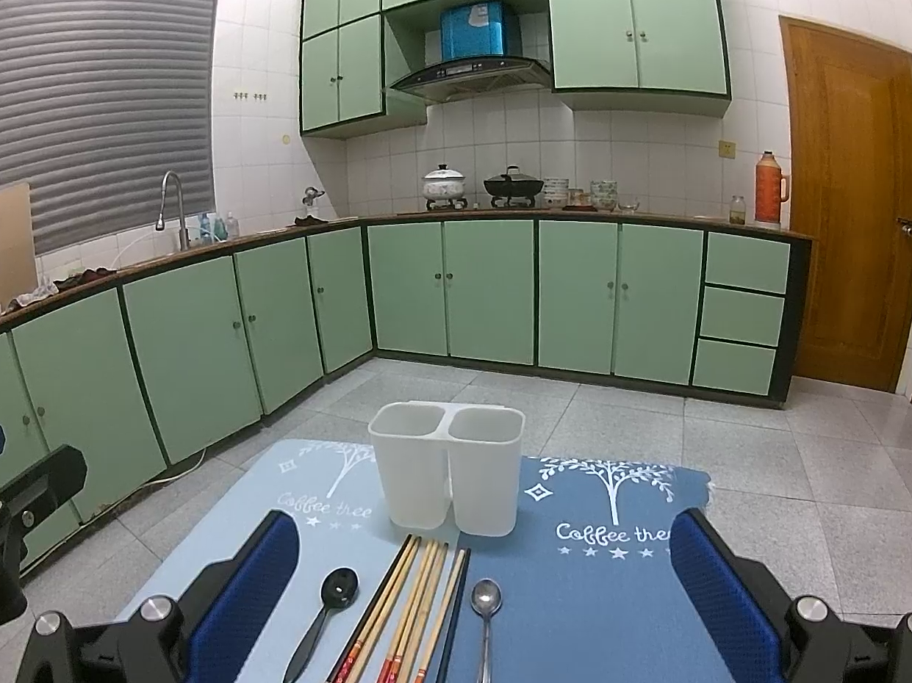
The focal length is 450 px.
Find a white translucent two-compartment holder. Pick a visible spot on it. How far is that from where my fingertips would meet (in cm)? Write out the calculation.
Where the fingertips would meet: at (488, 514), depth ≈ 12.9 cm
White translucent two-compartment holder: at (440, 454), depth ≈ 43.2 cm
Forward = object depth - fingertip depth = 43.2 - 12.9 = 30.3 cm
Right of the fingertips ≈ -4.4 cm
Down from the fingertips ≈ 2.6 cm
Straight-line distance = √(forward² + right² + down²) = √(30.3² + (-4.4)² + 2.6²) = 30.7 cm
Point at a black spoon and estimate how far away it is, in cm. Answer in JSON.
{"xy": [338, 590], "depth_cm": 37.9}
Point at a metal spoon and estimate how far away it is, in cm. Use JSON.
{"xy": [485, 594], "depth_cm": 38.5}
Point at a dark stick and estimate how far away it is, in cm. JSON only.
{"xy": [387, 577], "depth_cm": 40.8}
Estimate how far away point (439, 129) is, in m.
2.378
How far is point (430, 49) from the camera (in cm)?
216.3
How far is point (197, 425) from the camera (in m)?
1.463
